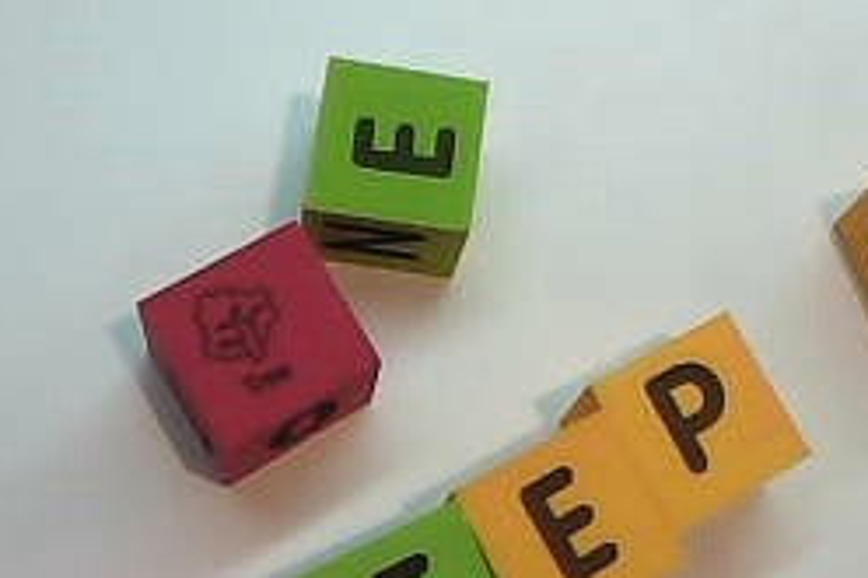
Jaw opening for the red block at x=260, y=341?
5.2 centimetres or so.
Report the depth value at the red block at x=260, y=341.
The camera is 45.4 centimetres from the red block at x=260, y=341.
